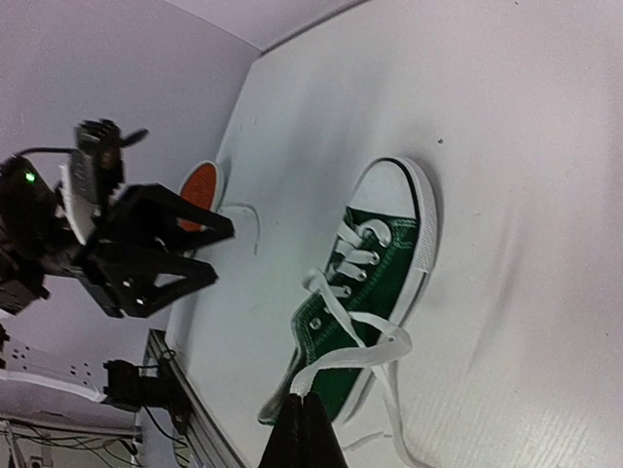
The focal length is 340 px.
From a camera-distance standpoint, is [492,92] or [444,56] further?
[444,56]

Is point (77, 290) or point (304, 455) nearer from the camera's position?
point (304, 455)

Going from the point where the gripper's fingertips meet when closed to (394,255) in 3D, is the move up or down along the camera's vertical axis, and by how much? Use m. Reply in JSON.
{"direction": "up", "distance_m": 0.034}

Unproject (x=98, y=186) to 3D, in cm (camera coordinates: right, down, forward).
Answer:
(-13.9, -3.2, 19.7)

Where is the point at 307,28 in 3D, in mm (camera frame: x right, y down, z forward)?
(5, -408, 587)

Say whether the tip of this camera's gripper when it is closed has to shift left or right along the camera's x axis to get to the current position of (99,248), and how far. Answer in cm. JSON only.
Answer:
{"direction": "left", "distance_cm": 14.7}

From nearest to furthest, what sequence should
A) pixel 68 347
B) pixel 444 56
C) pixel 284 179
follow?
pixel 444 56 < pixel 284 179 < pixel 68 347

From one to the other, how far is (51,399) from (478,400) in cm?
88.8

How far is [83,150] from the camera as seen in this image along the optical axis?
0.17 m

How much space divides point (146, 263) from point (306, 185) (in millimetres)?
262

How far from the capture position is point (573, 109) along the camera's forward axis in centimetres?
18.5

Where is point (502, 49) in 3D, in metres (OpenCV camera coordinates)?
(0.183, -0.171, 0.242)

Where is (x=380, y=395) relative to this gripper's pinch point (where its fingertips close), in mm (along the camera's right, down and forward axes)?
(63, 88, 169)

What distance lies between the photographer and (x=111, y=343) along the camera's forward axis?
681mm

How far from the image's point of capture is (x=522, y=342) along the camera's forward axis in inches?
7.36

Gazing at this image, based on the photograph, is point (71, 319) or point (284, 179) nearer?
point (284, 179)

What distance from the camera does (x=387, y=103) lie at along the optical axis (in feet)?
1.14

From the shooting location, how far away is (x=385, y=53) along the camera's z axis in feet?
1.22

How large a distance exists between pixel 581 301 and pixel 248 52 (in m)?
0.85

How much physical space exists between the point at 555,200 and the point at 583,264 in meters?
0.05

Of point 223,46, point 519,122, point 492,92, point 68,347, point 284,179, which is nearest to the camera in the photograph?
point 519,122

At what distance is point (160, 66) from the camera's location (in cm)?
64.8

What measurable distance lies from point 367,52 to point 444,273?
1.028ft

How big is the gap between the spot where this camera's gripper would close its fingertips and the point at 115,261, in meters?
0.17

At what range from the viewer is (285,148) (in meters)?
0.50

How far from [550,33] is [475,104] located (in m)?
0.10

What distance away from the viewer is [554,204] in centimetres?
19.1
